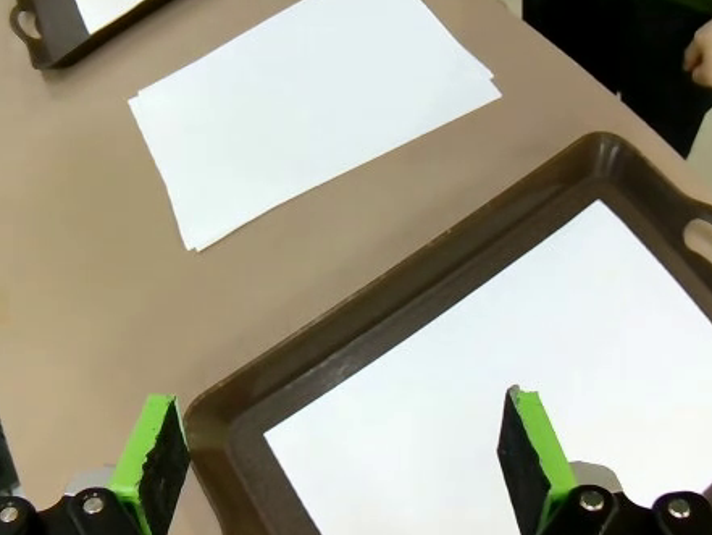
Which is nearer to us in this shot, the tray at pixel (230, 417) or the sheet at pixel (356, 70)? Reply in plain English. Checking the tray at pixel (230, 417) against the sheet at pixel (356, 70), the one with less depth is the tray.
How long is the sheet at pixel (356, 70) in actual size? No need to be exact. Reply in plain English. The length of the sheet at pixel (356, 70) is about 298 mm.
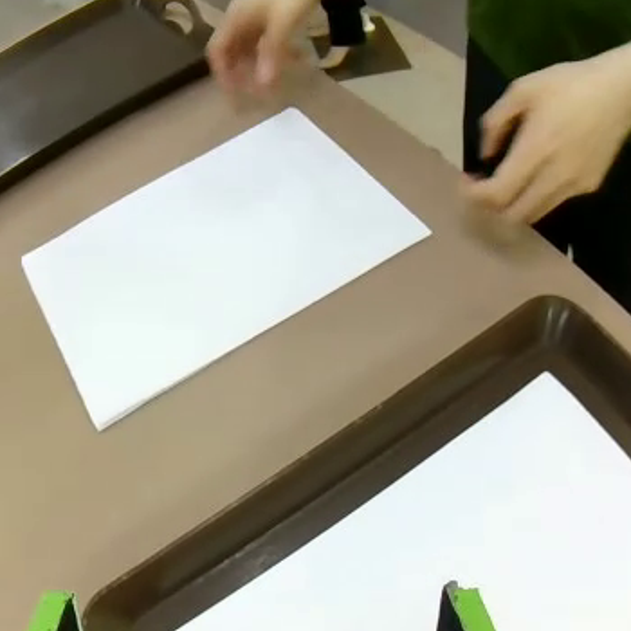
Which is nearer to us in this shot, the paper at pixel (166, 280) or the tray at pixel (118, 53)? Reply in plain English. Checking the paper at pixel (166, 280) against the tray at pixel (118, 53), the one with less depth is the paper.
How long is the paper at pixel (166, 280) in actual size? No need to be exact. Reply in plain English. The length of the paper at pixel (166, 280) is about 296 mm.
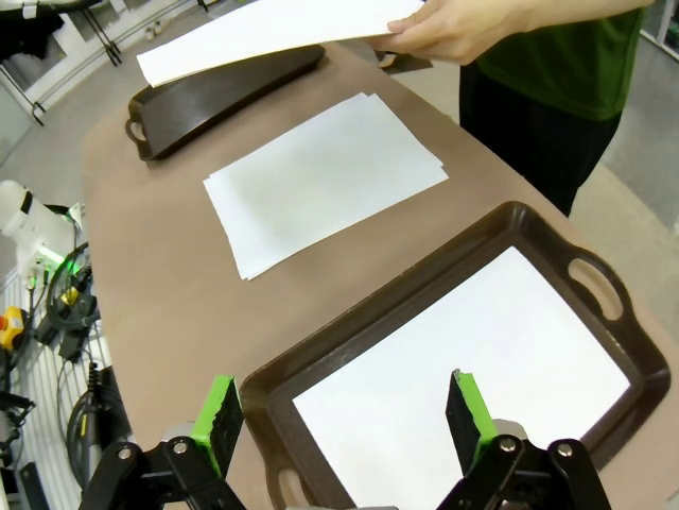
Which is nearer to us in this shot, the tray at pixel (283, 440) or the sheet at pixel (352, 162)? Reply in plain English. Checking the tray at pixel (283, 440) against the sheet at pixel (352, 162), the one with less depth is the tray.
